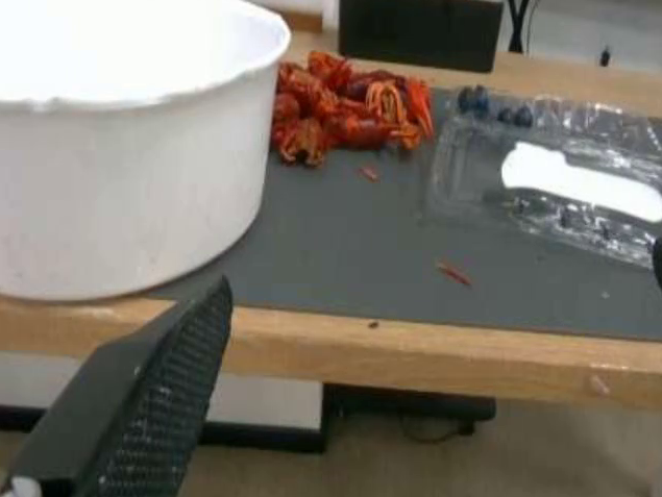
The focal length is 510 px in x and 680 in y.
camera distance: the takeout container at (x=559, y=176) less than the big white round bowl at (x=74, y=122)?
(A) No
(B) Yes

(A) No

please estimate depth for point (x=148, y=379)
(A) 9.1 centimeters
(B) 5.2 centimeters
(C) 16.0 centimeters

(A) 9.1 centimeters

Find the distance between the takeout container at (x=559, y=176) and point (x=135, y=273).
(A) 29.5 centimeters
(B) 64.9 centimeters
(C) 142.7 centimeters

(A) 29.5 centimeters

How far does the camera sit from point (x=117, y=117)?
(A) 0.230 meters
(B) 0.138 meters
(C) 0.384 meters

(A) 0.230 meters

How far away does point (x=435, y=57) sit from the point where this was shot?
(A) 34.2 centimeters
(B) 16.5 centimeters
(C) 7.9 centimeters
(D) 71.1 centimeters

(D) 71.1 centimeters

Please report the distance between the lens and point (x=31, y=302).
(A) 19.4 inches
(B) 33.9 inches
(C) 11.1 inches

(C) 11.1 inches

